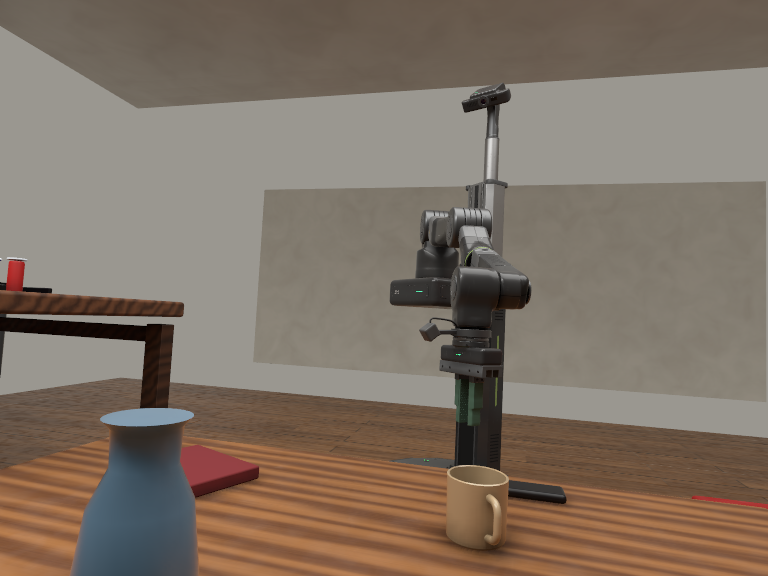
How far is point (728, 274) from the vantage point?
19.081 feet

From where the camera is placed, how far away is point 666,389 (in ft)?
19.298

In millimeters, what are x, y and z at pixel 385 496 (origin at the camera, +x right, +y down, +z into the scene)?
(3, 395, 887)

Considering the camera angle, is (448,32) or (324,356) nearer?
(448,32)

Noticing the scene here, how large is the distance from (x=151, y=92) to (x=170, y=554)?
460.6 cm

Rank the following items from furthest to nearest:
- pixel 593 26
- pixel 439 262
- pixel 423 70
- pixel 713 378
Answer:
pixel 713 378 > pixel 423 70 > pixel 593 26 > pixel 439 262

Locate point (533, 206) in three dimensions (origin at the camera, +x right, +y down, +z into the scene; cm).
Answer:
(204.7, -111.6, 641.7)

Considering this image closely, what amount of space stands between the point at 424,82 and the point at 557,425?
293.5cm

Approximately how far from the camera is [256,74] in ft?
12.338

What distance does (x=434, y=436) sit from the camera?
3.176 meters

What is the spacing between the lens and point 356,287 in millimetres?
6918

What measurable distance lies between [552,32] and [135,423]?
340.2 centimetres

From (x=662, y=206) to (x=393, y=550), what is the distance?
6603 millimetres

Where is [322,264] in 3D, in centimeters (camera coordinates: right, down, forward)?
(-92.8, -35.4, 706.8)

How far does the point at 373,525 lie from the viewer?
76.1cm

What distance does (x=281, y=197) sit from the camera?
23.970 feet

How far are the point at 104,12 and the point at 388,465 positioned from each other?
3486 millimetres

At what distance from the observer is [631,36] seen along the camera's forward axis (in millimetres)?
3034

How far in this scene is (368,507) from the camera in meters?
0.832

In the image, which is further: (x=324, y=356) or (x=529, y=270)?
(x=324, y=356)

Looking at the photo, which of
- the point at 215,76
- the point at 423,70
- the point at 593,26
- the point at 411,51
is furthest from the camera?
the point at 215,76

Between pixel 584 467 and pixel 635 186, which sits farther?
pixel 635 186

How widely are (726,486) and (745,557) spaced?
220.3 cm
